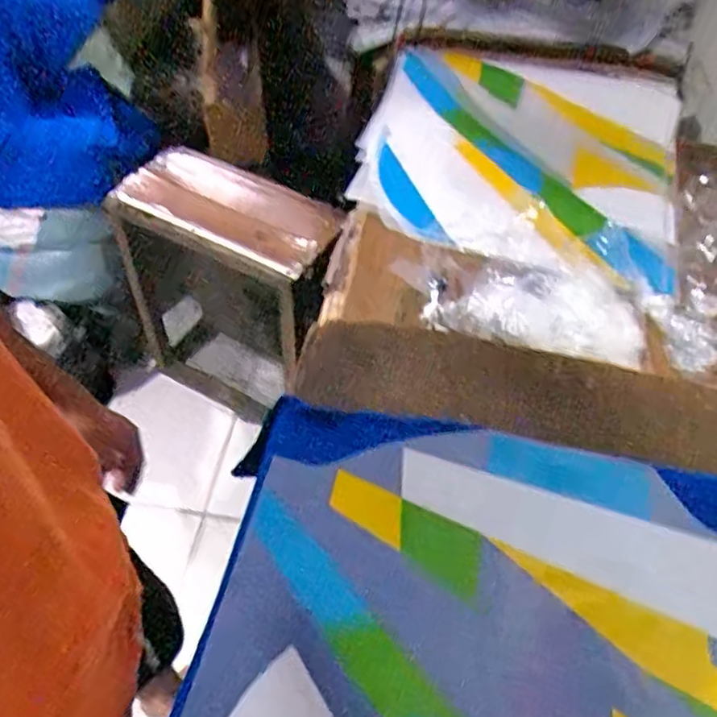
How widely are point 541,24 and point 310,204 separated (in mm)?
576

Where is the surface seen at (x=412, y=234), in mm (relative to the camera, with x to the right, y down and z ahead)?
(80, -187, 944)

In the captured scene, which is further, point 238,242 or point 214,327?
point 214,327

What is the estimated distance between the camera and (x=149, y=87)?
168.7 centimetres

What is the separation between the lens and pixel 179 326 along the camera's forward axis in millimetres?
1623

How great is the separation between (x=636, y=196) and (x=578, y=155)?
0.160 m

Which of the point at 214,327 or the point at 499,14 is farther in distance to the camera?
the point at 214,327

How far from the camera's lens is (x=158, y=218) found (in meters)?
1.295

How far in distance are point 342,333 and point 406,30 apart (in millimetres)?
832

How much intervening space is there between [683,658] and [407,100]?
963mm

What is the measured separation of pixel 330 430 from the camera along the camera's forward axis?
2.195ft

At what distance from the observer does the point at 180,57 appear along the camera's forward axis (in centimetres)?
174.3

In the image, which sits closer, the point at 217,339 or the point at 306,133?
the point at 217,339

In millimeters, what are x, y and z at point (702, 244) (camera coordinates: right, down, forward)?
(498, -165, 910)

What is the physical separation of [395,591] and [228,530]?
38.68 inches

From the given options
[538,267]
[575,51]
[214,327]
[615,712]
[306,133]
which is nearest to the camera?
[615,712]

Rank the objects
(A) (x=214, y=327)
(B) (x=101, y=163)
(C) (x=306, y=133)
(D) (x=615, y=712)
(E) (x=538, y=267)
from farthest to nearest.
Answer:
(C) (x=306, y=133) > (A) (x=214, y=327) > (B) (x=101, y=163) > (E) (x=538, y=267) > (D) (x=615, y=712)

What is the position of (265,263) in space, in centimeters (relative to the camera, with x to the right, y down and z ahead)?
(-18.1, -18.6, 122.6)

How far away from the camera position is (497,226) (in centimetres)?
91.3

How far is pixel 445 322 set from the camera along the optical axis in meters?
0.821

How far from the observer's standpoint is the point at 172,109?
1.717 meters

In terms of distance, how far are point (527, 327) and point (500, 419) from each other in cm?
16.0

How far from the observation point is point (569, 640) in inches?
22.03
